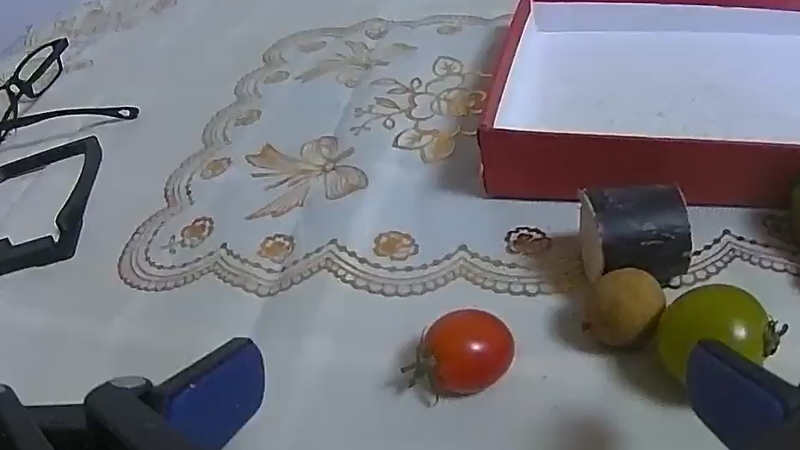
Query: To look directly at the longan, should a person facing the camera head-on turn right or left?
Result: Left.
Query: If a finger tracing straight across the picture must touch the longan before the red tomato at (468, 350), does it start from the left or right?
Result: Right.
